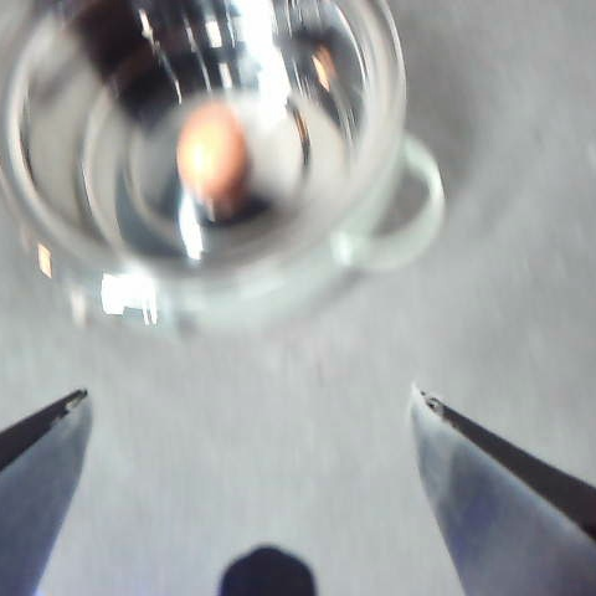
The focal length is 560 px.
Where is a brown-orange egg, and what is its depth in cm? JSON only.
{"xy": [210, 149], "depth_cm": 37.5}
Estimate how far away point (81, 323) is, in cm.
43.0
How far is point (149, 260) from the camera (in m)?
0.302
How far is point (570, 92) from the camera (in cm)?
40.6
